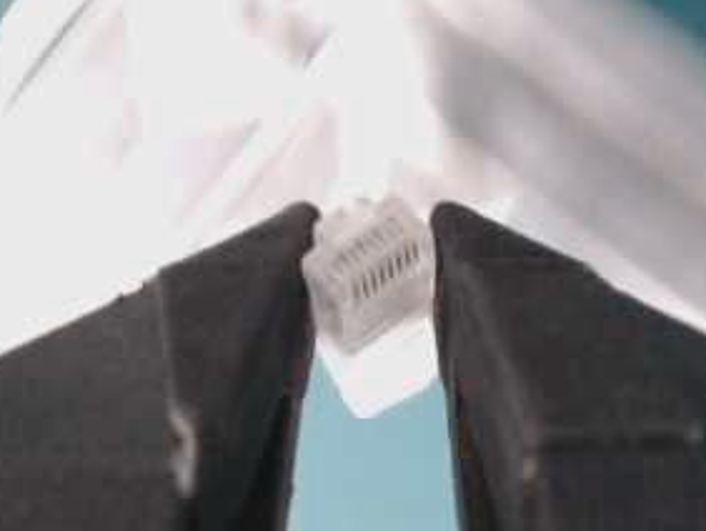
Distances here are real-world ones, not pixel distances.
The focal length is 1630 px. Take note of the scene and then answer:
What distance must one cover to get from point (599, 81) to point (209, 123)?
0.166 ft

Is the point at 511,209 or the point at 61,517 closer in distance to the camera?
the point at 61,517

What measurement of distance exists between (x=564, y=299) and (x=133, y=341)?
0.03 meters

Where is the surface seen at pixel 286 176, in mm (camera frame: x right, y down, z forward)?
(-9, -12, 211)

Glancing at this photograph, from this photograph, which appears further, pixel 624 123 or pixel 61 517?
pixel 624 123

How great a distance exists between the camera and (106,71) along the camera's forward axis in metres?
0.21

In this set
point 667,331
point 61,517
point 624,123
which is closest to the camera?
point 61,517

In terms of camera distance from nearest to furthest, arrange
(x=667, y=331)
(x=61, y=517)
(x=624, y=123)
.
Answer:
(x=61, y=517) < (x=667, y=331) < (x=624, y=123)

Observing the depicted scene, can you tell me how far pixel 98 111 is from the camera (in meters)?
0.21

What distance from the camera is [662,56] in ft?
0.71

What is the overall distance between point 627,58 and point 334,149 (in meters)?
0.04

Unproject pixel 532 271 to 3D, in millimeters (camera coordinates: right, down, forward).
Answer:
(13, 0, 122)

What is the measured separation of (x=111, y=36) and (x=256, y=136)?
2.3 cm

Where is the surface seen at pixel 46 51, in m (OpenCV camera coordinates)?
(-0.041, -0.029, 0.217)

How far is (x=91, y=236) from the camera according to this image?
21.5 cm

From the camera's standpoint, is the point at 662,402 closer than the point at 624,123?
Yes

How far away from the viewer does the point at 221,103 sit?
21.0cm

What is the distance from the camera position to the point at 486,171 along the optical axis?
205mm

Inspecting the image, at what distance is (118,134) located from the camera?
21.4cm

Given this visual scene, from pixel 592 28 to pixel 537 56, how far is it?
10 mm

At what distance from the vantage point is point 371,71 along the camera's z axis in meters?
0.21

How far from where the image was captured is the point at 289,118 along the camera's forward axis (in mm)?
209

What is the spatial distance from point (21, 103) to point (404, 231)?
7.8 centimetres
